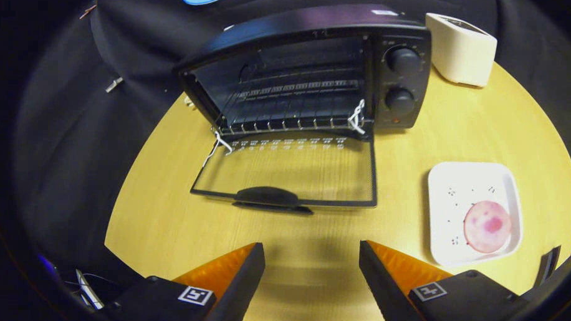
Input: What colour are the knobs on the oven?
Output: The knobs on the oven are black.
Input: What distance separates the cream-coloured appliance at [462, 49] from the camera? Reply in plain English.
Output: The cream-coloured appliance at [462, 49] sits 222 millimeters from the camera.
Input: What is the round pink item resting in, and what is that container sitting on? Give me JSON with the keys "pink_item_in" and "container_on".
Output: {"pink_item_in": "white dish", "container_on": "wooden table"}
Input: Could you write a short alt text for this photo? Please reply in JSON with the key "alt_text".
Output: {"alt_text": "A gripper facing an open toaster oven on a wooden table, with a dish to one side"}
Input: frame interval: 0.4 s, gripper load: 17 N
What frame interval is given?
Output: The frame interval is 0.4 s.
